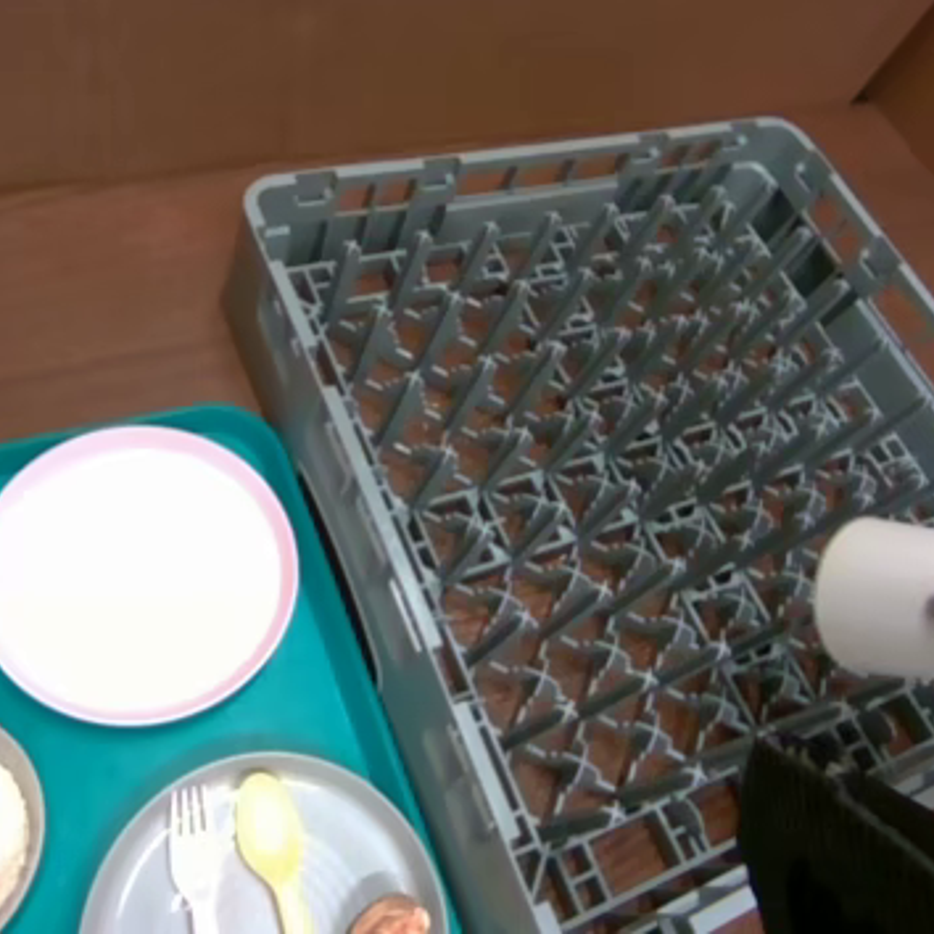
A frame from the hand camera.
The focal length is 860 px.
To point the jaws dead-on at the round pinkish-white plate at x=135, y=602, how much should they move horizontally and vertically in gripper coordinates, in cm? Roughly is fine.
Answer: 14 cm to the left, 23 cm down
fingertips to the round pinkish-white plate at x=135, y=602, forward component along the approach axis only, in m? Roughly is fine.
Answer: Approximately 0.35 m
